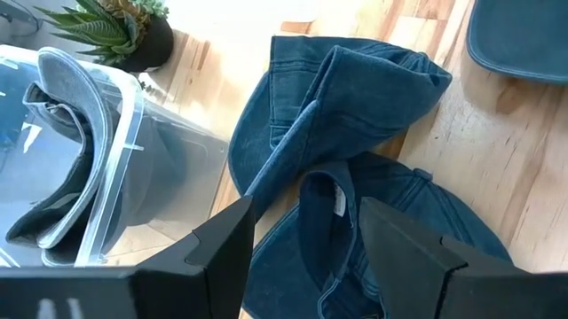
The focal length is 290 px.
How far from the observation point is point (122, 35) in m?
0.331

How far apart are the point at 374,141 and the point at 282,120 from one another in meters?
0.114

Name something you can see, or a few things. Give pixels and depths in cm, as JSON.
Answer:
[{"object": "grey hat", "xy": [78, 175], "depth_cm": 26.1}]

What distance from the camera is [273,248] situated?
240mm

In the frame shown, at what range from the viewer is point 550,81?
0.595ft

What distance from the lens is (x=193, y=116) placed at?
0.370 metres

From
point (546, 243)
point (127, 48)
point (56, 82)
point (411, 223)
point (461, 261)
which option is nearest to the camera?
point (461, 261)

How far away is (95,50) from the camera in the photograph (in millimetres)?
319

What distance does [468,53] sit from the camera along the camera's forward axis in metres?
0.249

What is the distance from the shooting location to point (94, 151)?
0.263 metres

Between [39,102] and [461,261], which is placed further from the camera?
[39,102]

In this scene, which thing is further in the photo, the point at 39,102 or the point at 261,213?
the point at 39,102

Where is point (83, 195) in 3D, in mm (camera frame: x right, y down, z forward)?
(-140, 23, 197)

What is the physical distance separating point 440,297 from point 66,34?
0.396 metres

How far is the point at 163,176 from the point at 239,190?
8.5 cm

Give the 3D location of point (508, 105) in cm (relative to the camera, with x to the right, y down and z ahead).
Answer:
(18.2, -4.6, 23.1)

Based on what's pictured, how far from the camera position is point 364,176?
0.813 feet

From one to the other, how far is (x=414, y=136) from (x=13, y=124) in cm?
43.9
